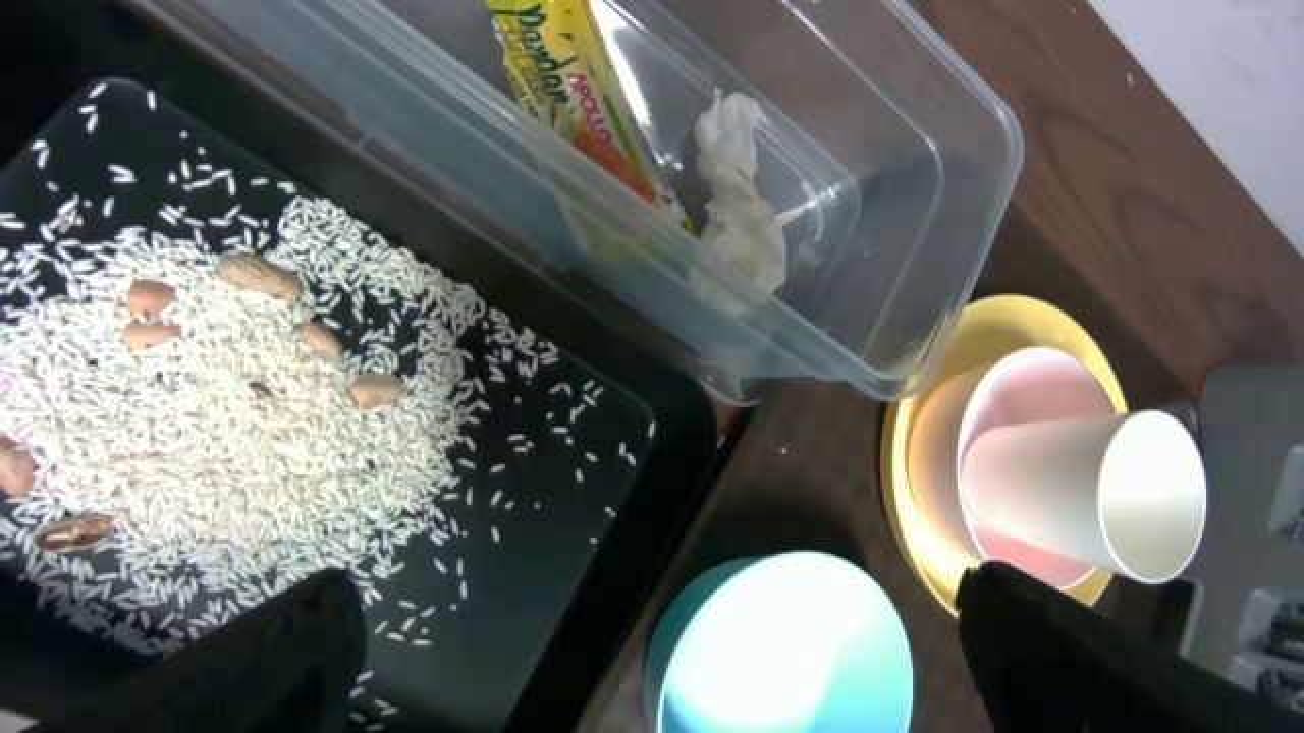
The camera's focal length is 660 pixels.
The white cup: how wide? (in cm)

6.7 cm

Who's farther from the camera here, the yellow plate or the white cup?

The yellow plate

